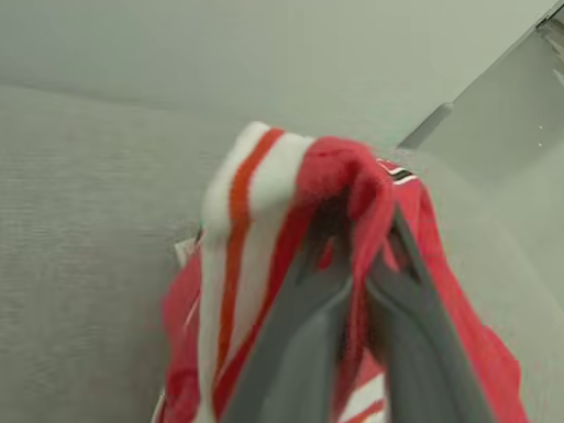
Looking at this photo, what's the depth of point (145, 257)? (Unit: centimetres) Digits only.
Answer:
28.5
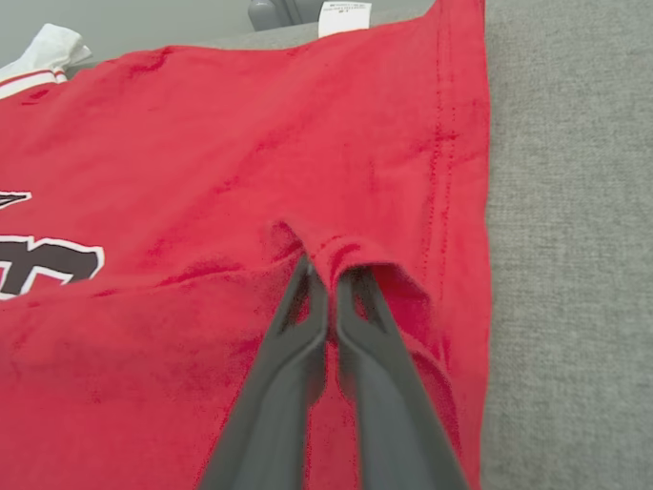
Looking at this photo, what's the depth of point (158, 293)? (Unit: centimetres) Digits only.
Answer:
14.2
